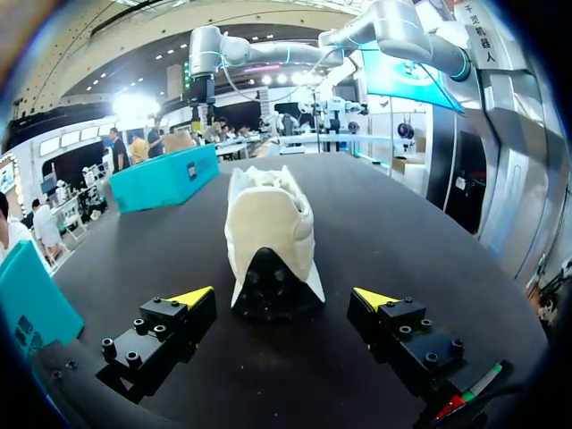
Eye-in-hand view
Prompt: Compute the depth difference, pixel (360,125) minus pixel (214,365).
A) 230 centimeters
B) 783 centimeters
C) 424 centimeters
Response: C

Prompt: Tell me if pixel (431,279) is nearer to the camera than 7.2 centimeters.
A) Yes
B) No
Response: B

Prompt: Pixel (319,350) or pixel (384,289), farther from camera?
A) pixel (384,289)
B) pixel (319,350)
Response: A

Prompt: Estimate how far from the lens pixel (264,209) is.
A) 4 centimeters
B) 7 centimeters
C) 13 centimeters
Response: C

